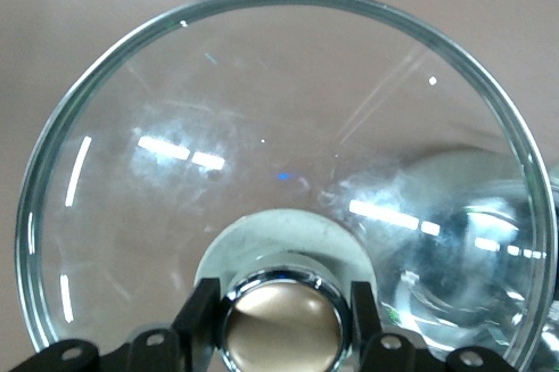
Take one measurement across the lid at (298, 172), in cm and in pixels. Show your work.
True size ≈ 22.2 cm
Edges: (30, 163), (547, 182)
Size in the image = √((547 - 30)² + (182 - 163)²) = 517 px
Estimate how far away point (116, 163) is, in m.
0.21
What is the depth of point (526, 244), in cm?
20.3
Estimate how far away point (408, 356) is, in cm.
11.0
